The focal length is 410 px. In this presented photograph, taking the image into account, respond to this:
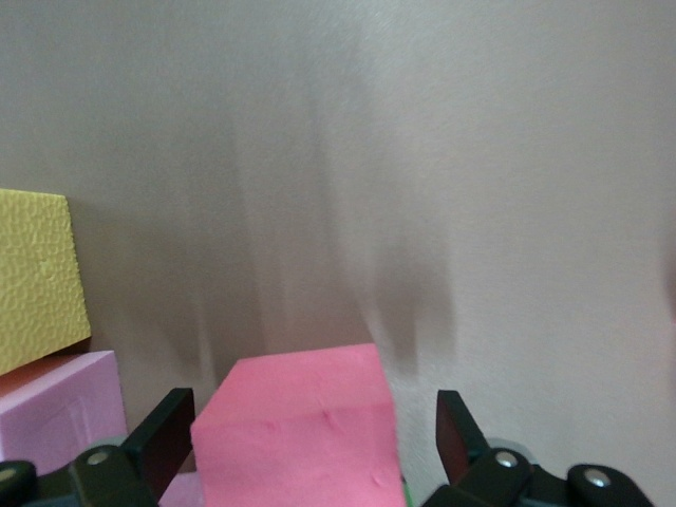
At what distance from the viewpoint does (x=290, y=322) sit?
0.571 ft

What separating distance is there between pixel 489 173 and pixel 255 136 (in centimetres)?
9.8

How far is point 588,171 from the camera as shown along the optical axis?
17.1 cm

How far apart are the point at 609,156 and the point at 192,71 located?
0.580 ft

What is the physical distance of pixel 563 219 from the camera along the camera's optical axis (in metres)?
0.172

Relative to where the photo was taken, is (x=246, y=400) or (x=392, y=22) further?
(x=392, y=22)

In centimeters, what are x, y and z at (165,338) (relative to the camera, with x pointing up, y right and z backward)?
(-3.4, -7.5, -17.4)

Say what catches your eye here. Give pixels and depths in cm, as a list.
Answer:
- pink block [301, 428]: 11.3 cm

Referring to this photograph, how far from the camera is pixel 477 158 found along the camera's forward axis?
6.68 inches

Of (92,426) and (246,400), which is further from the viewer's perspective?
(92,426)

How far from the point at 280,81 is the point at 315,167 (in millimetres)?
37

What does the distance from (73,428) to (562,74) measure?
0.232m

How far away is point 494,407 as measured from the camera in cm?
17.8

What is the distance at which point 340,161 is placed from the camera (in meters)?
0.169

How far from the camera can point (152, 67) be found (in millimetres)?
165

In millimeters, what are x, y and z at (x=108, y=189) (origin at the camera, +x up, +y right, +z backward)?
(28, -97, -169)

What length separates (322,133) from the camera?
0.552 ft

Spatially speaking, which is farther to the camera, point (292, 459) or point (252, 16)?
point (252, 16)
